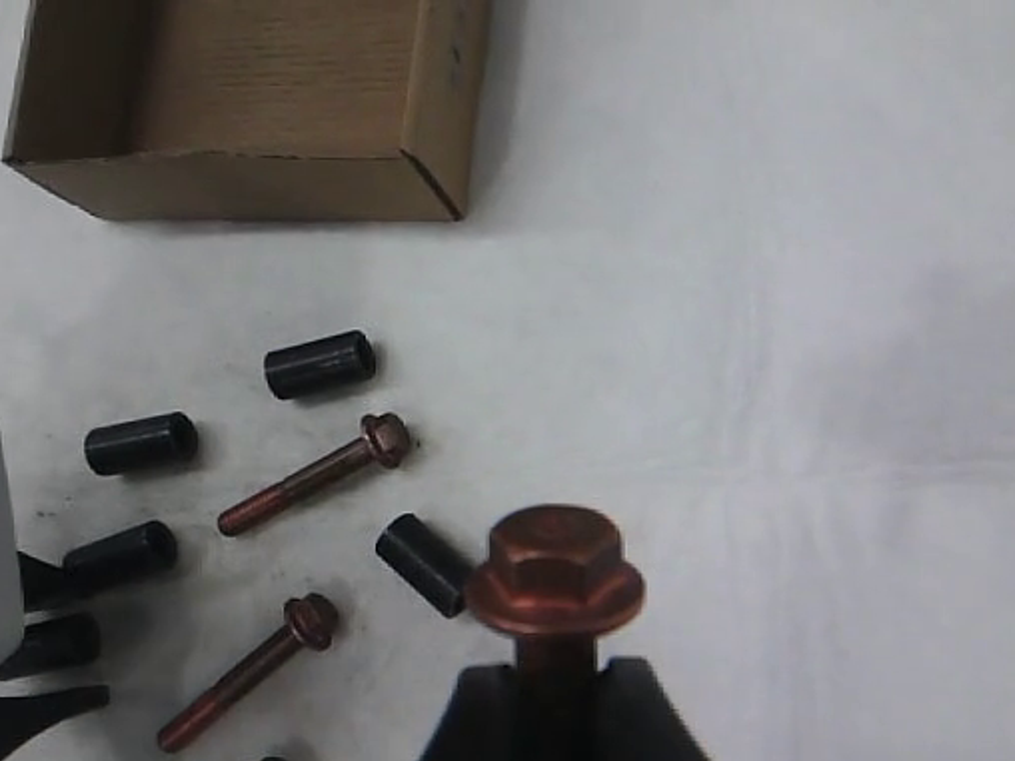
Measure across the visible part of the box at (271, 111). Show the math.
True size ≈ 16.3 cm
Edges: (8, 111), (478, 111)
Apparent size = 478 − 8 = 470 px
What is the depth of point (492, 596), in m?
0.102
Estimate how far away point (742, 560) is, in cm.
31.5
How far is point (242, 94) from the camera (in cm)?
38.6
